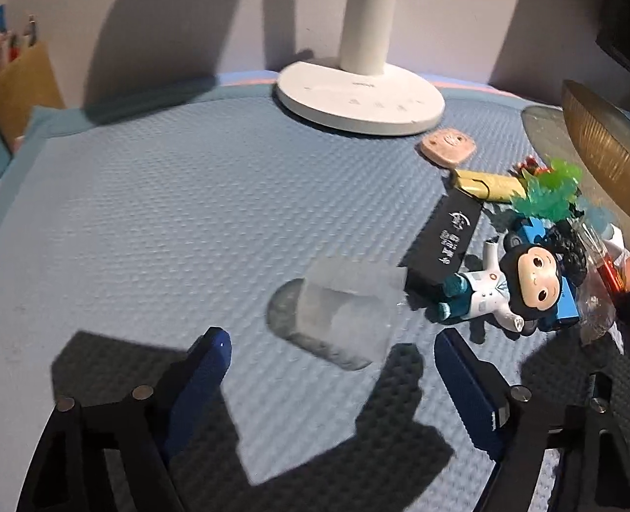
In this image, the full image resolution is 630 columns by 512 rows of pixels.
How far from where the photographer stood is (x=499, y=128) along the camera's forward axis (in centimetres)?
25.1

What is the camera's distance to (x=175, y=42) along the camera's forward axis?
0.252 m

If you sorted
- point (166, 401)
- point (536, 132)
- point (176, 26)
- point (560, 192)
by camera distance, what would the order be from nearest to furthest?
point (166, 401), point (560, 192), point (176, 26), point (536, 132)

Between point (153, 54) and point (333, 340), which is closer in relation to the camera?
point (333, 340)

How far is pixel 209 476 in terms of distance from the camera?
0.092 metres

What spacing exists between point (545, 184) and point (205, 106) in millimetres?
280

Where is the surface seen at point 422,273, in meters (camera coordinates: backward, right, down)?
(-0.137, 0.052, 0.008)

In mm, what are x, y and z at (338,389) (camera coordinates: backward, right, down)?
(-118, 9, 56)

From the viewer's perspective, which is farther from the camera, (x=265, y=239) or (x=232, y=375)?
(x=265, y=239)

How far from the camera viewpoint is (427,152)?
205mm

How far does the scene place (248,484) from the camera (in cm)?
9.2

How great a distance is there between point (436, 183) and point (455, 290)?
10.0 centimetres

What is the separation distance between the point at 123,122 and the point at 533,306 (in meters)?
0.339

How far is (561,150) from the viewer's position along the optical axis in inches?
9.91

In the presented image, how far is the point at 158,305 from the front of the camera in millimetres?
132

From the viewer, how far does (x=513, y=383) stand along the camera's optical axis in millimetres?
117

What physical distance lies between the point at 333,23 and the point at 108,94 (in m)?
0.292
